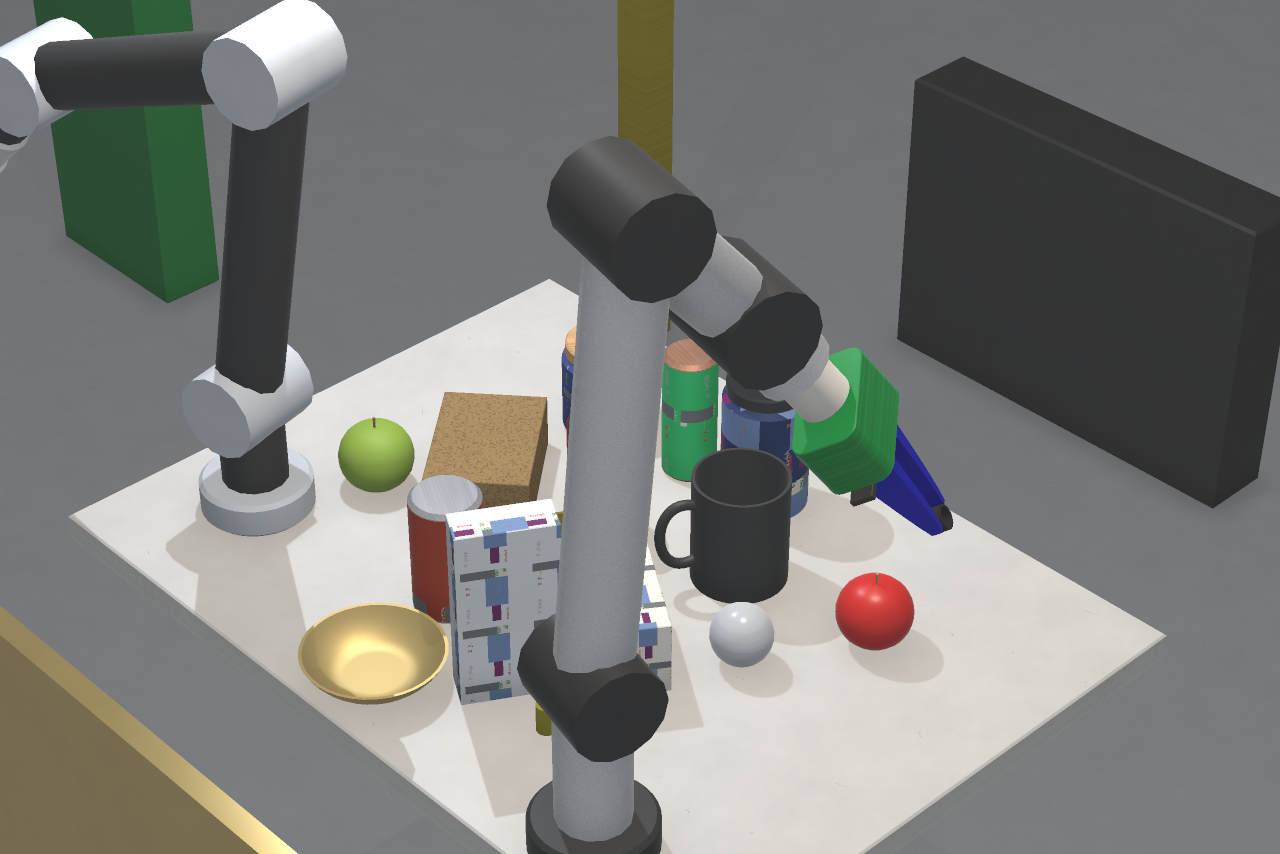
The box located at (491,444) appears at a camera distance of 2.53 m.
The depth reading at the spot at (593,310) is 1.86 m.
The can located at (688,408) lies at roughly 2.52 m from the camera.
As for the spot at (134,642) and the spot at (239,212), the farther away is the spot at (134,642).
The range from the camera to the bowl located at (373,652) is 2.36 m.
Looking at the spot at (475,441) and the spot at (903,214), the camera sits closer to the spot at (475,441).
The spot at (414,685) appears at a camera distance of 2.32 m.
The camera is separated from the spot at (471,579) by 2.23 m.
